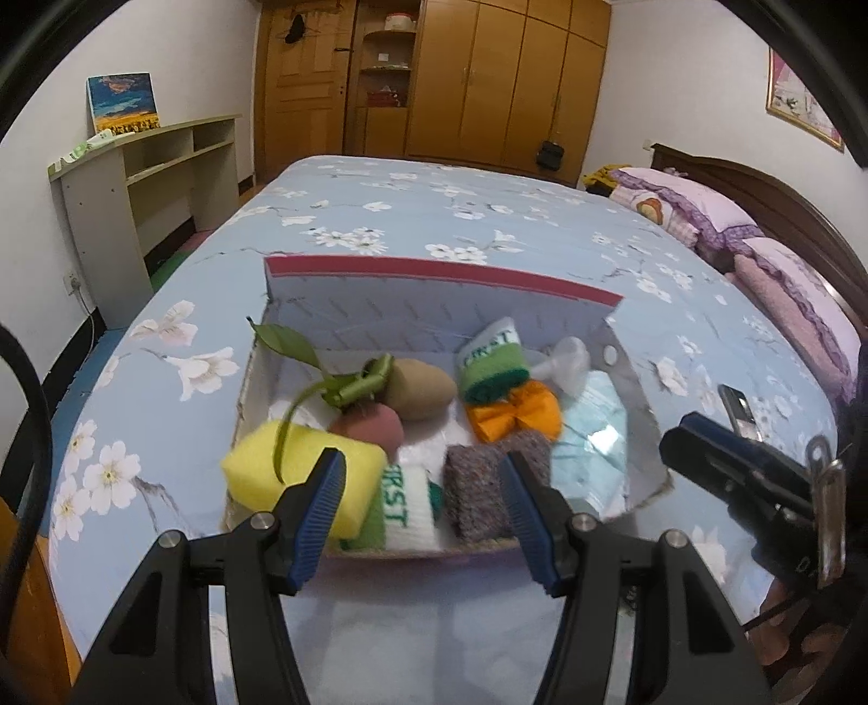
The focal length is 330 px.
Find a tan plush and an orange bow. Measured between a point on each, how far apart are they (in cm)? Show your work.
Tan plush: pixel (423, 388), depth ≈ 21.2 cm
Orange bow: pixel (515, 415), depth ≈ 22.8 cm
Difference in the image plane ≈ 6.9 cm
Depth difference = 22.8 − 21.2 = 1.6 cm
Straight-line distance = √(difference in the image plane² + depth difference²) = √(6.9² + 1.6²) = 7.1 cm
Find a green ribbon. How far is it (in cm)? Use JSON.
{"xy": [352, 388], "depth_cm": 17.8}
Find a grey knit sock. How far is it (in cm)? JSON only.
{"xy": [480, 488], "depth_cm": 17.1}
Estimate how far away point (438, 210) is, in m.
0.606
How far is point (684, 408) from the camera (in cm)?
27.9
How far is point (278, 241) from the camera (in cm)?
42.7
